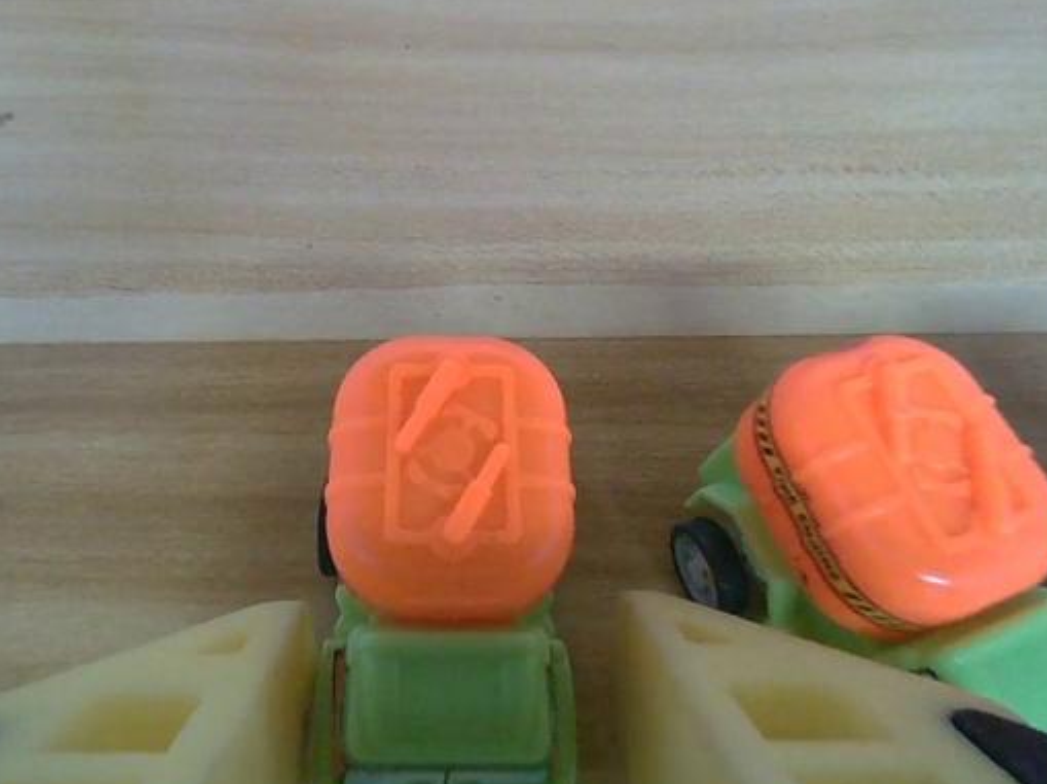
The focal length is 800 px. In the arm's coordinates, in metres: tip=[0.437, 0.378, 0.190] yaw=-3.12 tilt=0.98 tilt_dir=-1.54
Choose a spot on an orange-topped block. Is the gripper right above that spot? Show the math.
Orange-topped block: at (451, 441)
Spot straight below the gripper: (465, 634)
Offset right in the picture ≈ -0.001 m
Offset up in the picture ≈ 0.015 m
Picture right, in the arm's axes = (cos(yaw), sin(yaw)) = (cos(-3.12), sin(-3.12)) = (-1.000, -0.022)
Picture up, in the arm's axes = (-sin(yaw), cos(yaw)) = (0.022, -1.000)
Move = offset right · picture right + offset up · picture up = -0.001 · (-1.000, -0.022) + 0.015 · (0.022, -1.000) = (0.001, -0.015) m
Goal = tip + move = (0.437, 0.378) + (0.001, -0.015) = (0.438, 0.363) m
Distance to move = √(0.001² + (-0.015)²) = 0.015 m
Lined up (within 0.02 m)? 0.015 < 0.02, so yes
